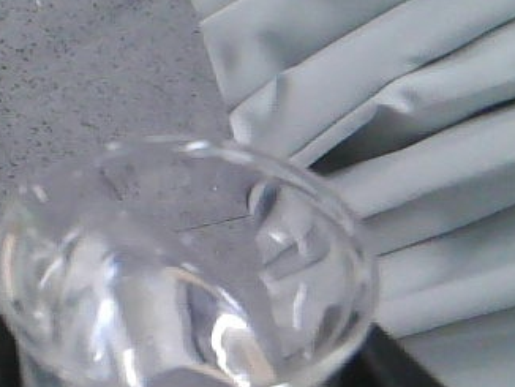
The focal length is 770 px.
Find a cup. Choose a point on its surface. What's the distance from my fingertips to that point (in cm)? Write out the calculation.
Where the fingertips would meet: pixel (189, 368), depth ≈ 11.7 cm
Cup: pixel (187, 281), depth ≈ 12.5 cm
Ahead = object depth − fingertip depth = 12.5 − 11.7 = 0.8 cm
Right of the fingertips ≈ 0.0 cm
Down from the fingertips ≈ -1.2 cm
Total distance = √(ahead² + right² + down²) = √(0.8² + 0.0² + (-1.2)²) = 1.4 cm
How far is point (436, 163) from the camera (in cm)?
51.7
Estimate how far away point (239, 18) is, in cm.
61.1
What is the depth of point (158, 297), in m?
0.12
